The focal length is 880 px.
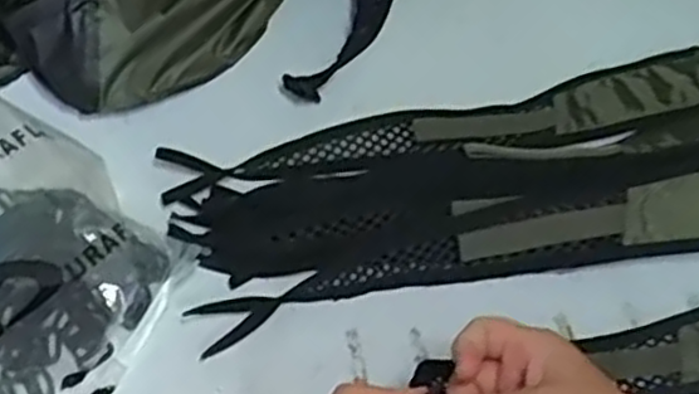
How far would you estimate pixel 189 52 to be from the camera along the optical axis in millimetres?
737

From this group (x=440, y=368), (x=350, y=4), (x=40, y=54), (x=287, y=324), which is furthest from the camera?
(x=350, y=4)

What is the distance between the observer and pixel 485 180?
66.1cm

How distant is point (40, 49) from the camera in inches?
27.31

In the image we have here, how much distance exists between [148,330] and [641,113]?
0.43m

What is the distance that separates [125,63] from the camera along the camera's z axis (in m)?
0.70

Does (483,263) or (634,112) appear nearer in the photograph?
(483,263)

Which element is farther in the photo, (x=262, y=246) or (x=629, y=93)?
(x=629, y=93)

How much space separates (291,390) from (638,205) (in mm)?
283

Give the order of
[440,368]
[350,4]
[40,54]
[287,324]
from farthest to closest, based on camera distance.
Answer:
[350,4]
[40,54]
[287,324]
[440,368]

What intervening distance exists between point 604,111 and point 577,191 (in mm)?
113

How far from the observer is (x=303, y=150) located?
0.70 metres

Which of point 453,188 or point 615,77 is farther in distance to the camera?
point 615,77

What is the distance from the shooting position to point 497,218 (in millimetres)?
649

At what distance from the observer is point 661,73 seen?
75.1 centimetres

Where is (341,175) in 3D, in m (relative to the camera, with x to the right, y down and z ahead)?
(-0.006, -0.017, 0.684)

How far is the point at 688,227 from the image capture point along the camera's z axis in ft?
2.10

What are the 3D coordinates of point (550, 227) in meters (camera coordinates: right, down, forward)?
(0.146, 0.022, 0.646)

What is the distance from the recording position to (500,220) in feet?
2.13

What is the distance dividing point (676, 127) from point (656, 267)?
121 mm

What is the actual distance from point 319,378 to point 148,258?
0.15 m

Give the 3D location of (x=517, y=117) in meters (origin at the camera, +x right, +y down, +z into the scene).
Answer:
(0.138, -0.065, 0.730)

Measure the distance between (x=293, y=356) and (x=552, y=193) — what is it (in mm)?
224
